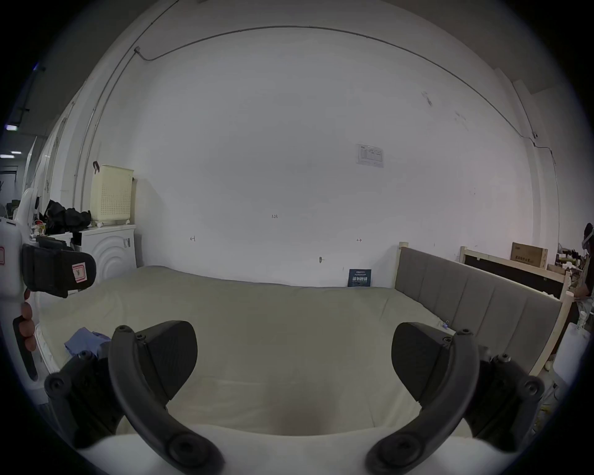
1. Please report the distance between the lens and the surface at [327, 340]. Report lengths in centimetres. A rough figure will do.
60
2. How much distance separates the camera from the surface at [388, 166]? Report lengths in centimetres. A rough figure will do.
116
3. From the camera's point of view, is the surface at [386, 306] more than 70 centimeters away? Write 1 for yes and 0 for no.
1
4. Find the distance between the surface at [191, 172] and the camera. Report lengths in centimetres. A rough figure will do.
115
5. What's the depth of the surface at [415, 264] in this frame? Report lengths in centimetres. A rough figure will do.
93
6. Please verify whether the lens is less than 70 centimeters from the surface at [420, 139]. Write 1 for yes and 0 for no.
0
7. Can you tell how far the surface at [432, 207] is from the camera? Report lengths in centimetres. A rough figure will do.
119
